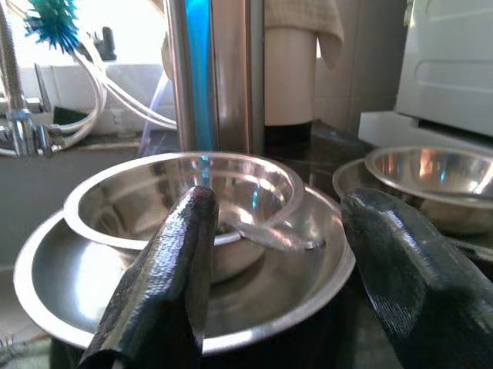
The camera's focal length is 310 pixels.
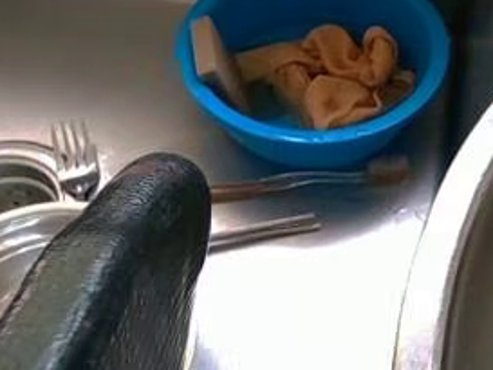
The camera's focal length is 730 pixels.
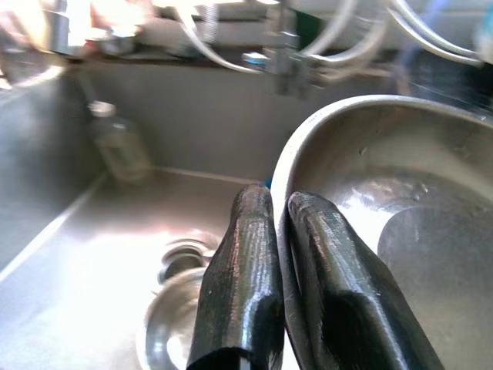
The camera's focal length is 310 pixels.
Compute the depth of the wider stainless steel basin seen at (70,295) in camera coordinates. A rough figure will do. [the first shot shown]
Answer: 0.16 m
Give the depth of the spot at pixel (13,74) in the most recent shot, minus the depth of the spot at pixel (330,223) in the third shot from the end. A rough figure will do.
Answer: 0.31 m
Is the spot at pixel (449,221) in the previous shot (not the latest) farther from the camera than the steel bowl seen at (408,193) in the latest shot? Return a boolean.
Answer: false
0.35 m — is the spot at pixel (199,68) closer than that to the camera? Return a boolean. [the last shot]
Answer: false
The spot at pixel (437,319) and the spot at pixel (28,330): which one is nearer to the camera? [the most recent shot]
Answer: the spot at pixel (437,319)
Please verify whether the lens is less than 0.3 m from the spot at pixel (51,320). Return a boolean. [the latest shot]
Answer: false
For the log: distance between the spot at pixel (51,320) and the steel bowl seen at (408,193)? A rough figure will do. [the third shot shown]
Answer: 0.48 m
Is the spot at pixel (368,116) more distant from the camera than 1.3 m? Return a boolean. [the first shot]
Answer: false
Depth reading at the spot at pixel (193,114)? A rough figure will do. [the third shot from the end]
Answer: 0.36 m
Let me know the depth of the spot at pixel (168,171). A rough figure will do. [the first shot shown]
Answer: 0.23 m
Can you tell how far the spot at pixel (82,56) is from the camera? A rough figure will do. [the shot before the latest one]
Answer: 0.53 m
